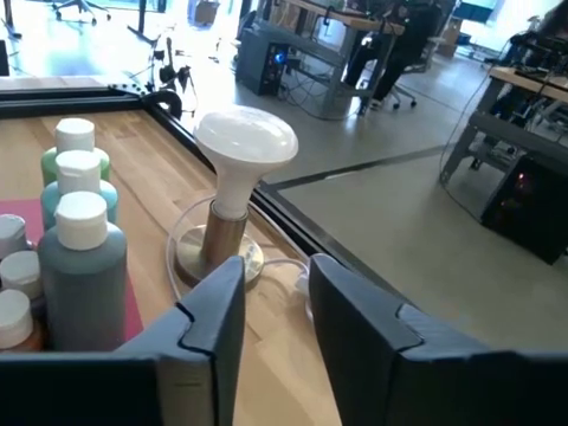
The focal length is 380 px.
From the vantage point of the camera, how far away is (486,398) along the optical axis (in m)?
0.043

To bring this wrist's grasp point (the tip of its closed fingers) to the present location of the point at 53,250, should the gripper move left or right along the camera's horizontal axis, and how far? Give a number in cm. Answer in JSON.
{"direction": "left", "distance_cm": 12.7}

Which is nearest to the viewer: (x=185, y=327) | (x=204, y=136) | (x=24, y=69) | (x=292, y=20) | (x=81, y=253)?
(x=185, y=327)

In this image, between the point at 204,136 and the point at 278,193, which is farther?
the point at 278,193

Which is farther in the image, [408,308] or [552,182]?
[552,182]

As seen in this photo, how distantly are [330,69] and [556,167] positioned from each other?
2.049 m

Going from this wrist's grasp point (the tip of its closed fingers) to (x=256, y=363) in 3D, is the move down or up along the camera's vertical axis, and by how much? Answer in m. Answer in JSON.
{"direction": "down", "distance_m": 0.116}

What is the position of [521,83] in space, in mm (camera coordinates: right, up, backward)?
(1424, 782, -2439)

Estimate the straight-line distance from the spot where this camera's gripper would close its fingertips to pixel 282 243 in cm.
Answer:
38.2

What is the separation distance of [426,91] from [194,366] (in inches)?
210.76

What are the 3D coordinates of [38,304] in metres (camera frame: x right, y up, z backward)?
(-0.155, -0.058, -0.229)

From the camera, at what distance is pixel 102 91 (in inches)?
27.48

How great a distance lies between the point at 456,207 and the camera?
8.896ft

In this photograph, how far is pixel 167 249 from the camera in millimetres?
421

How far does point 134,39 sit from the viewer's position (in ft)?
13.109

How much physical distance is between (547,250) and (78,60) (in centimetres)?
367.9

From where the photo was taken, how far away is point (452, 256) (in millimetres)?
2219

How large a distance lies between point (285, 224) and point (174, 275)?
165 mm

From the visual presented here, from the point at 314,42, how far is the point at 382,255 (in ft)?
7.285

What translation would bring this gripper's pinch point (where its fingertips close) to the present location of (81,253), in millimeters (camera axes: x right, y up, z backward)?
(-111, -5, -92)

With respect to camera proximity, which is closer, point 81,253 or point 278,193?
point 81,253

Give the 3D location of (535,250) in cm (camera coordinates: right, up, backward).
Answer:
(148.0, -22.0, -240.8)

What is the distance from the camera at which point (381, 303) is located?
0.251 feet

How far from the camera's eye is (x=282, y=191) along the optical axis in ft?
7.622

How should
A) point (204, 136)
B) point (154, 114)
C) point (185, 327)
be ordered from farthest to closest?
point (154, 114), point (204, 136), point (185, 327)

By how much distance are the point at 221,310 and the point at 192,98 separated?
304.6cm

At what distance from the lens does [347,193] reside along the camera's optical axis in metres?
2.508
